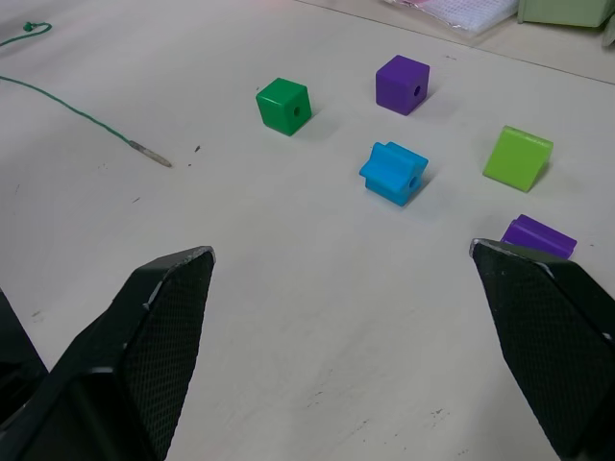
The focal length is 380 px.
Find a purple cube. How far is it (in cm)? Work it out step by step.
Position in the image: (402, 79)
Edge pixels: (392, 109), (410, 59)
Size in pixels = sqrt((410 - 392)^2 + (109 - 59)^2) = 53 px
True size ≈ 3.8 cm
Distance from the camera = focal length * true size / size in pixels = 380 * 3.8 / 53 = 27.2 cm
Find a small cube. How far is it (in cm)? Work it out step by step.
Position in the image: (282, 101)
Edge pixels: (265, 124), (303, 86)
Size in pixels = sqrt((303 - 265)^2 + (124 - 86)^2) = 54 px
True size ≈ 4.3 cm
Distance from the camera = focal length * true size / size in pixels = 380 * 4.3 / 54 = 30.3 cm
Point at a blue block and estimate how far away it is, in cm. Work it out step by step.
Position in the image: (391, 172)
Edge pixels: (370, 158), (419, 186)
Size in pixels = sqrt((419 - 370)^2 + (186 - 158)^2) = 56 px
True size ≈ 3.6 cm
Distance from the camera = focal length * true size / size in pixels = 380 * 3.6 / 56 = 24.4 cm
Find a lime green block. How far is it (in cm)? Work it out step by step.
Position in the image: (520, 156)
Edge pixels: (508, 184), (528, 134)
Size in pixels = sqrt((528 - 508)^2 + (184 - 134)^2) = 54 px
True size ≈ 3.1 cm
Distance from the camera = focal length * true size / size in pixels = 380 * 3.1 / 54 = 21.8 cm
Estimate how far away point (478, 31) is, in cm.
33.8
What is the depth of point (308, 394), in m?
0.179
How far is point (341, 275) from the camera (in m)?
0.215
